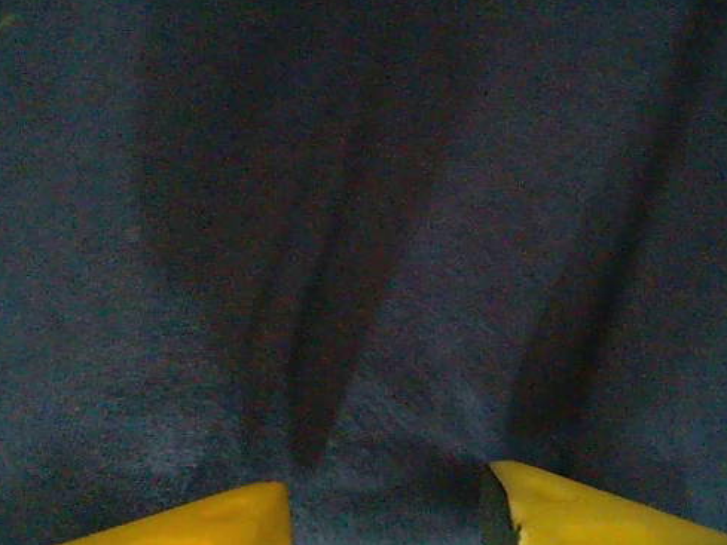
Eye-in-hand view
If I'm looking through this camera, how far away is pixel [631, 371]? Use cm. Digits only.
10.1

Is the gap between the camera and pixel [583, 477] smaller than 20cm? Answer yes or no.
yes

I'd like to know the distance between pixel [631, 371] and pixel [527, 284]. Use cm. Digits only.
2.6

